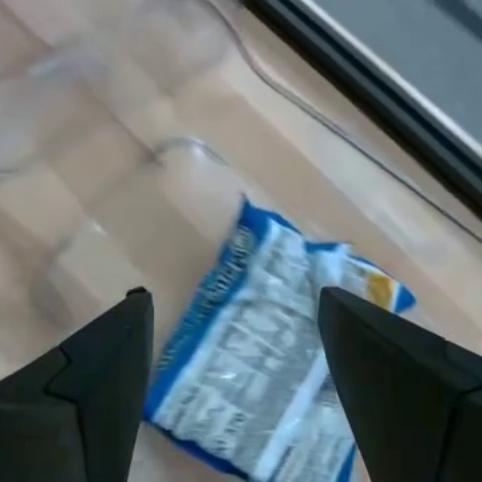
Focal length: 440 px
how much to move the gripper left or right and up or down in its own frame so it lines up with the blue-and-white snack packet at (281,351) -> right by 0.027 meters, down by 0.072 meters
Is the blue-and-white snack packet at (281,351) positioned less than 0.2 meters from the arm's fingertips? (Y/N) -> Y
